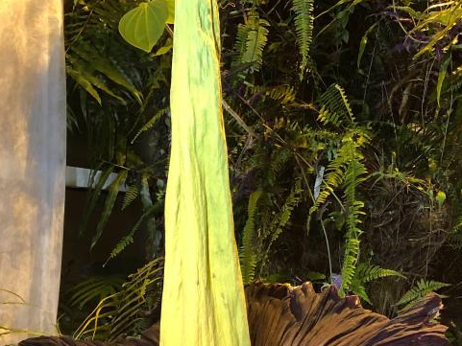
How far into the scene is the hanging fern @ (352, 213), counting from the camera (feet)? approximately 10.5 feet
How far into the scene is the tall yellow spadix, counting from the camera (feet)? approximately 6.6 feet
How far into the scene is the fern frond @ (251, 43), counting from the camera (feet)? approximately 10.7 feet
